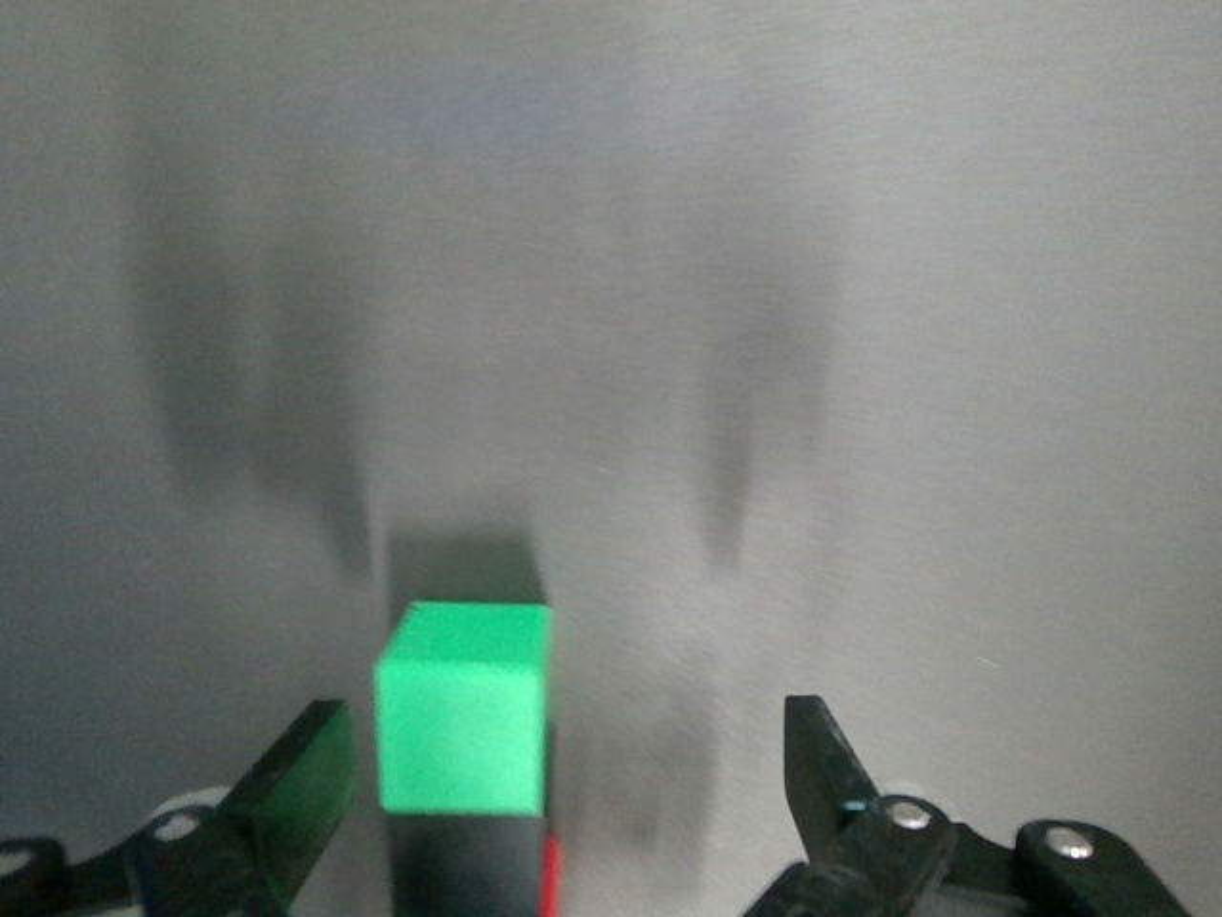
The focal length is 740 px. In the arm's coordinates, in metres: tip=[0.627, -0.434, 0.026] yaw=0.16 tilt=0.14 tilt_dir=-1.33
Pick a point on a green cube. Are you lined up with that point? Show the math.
Green cube: pixel (463, 707)
Spot straight below the gripper: (576, 679)
Gap right in the picture ≈ -0.021 m
Gap up in the picture ≈ 0.016 m (as if seen from straight overhead; perspective puts the point's pixel below the landing spot)
Picture right, in the arm's axes = (cos(yaw), sin(yaw)) = (cos(0.16), sin(0.16)) = (0.987, 0.159)
Picture up, in the arm's axes = (-sin(yaw), cos(yaw)) = (-0.159, 0.987)
Move = gap right × picture right + gap up × picture up = -0.021 × (0.987, 0.159) + 0.016 × (-0.159, 0.987) = (-0.023, 0.012) m
New position = tip + move = (0.627, -0.434) + (-0.023, 0.012) = (0.604, -0.422) m
Distance to move = √((-0.023)² + 0.012²) = 0.026 m
Lined up (within 0.02 m)? 0.026 ≥ 0.02, so no
